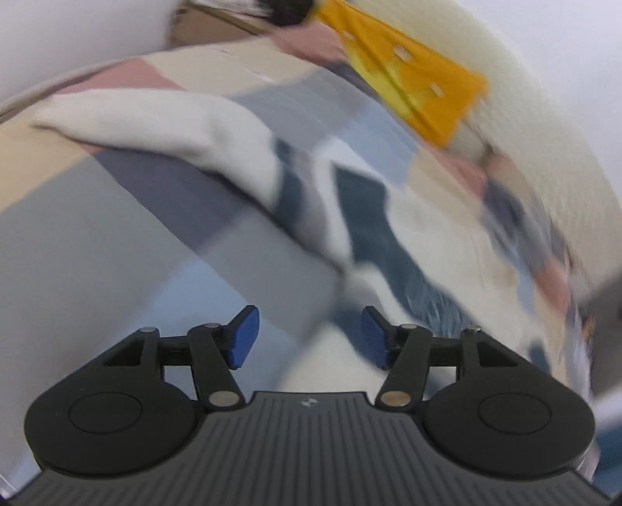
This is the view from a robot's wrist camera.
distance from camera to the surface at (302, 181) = 13.1 inches
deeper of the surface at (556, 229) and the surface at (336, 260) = the surface at (556, 229)
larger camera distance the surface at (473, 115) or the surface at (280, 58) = the surface at (473, 115)
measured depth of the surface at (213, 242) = 10.5 inches
